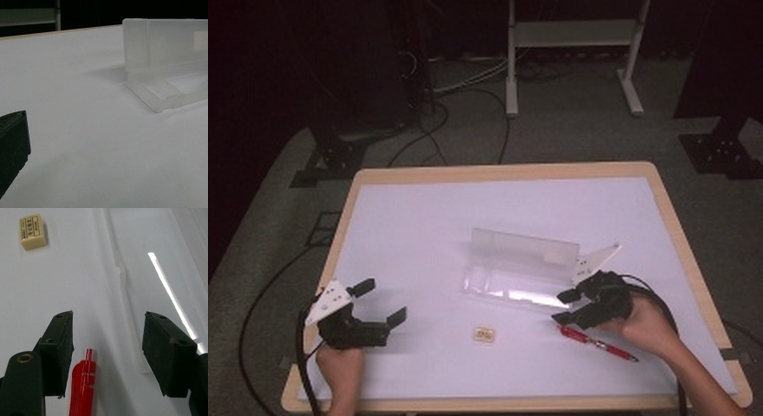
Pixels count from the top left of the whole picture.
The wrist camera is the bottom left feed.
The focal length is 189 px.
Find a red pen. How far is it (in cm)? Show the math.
Position in the image: (83, 384)
Opposite edges: (72, 381), (94, 383)
Size in the image = √((94 - 72)² + (383 - 381)²) = 22 px
Real size ≈ 1.5 cm
Depth = focal length × real size / size in the image = 189 × 1.5 / 22 = 12.9 cm
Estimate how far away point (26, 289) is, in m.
0.172
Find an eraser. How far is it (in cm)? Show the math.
Position in the image: (33, 232)
Opposite edges: (20, 234), (44, 229)
Size in the image = √((44 - 20)² + (234 - 229)²) = 25 px
Real size ≈ 2.3 cm
Depth = focal length × real size / size in the image = 189 × 2.3 / 25 = 17.4 cm
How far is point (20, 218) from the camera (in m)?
0.210
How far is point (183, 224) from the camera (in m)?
0.181
